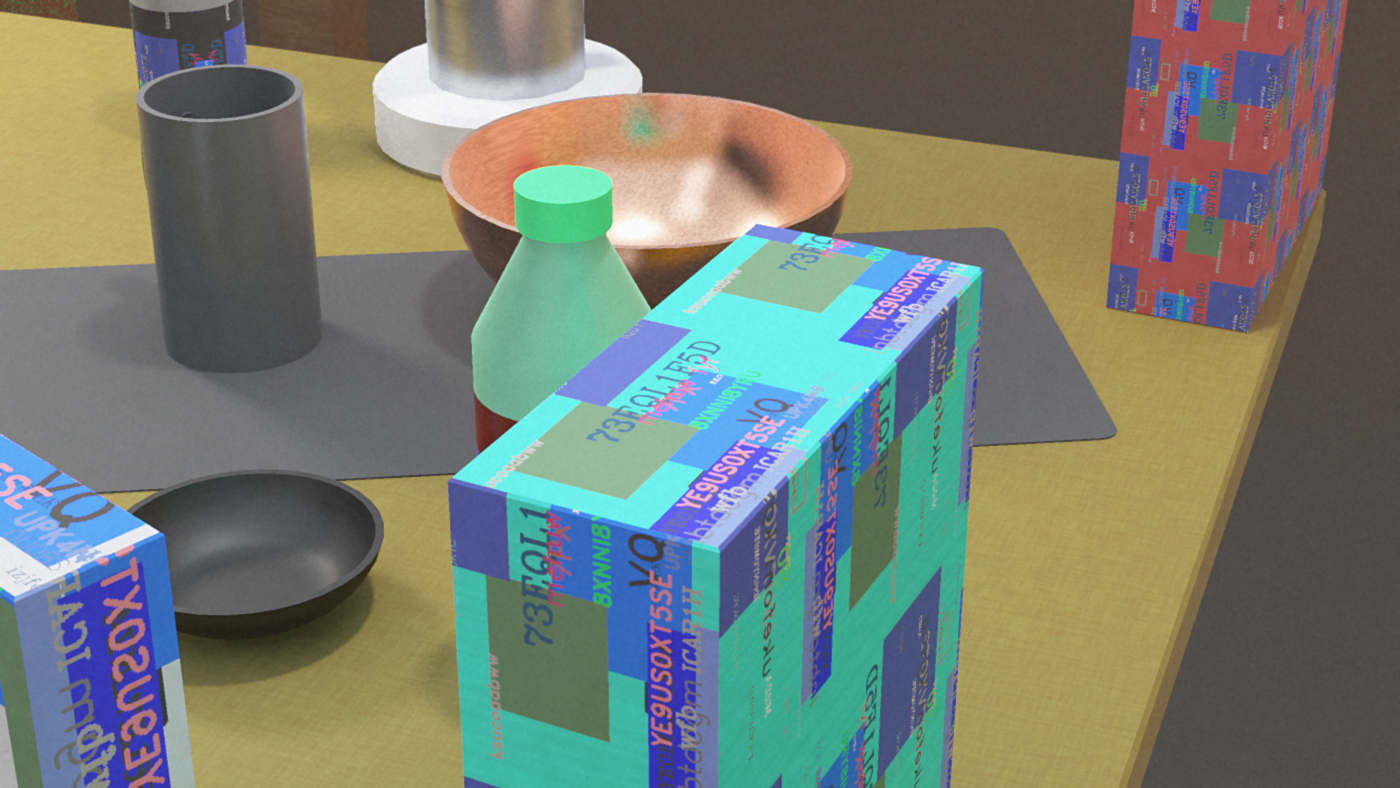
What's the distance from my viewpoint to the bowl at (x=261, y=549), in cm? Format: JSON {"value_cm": 83.3}
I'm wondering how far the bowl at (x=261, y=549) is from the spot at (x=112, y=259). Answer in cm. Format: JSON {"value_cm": 28.3}
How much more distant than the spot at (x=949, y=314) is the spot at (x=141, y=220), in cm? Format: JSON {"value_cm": 52.5}
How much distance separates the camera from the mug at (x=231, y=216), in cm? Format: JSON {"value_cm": 93.1}
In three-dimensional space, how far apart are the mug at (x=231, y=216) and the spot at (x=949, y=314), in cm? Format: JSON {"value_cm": 43.3}
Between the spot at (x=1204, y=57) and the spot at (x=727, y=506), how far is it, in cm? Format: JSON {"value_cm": 53.2}
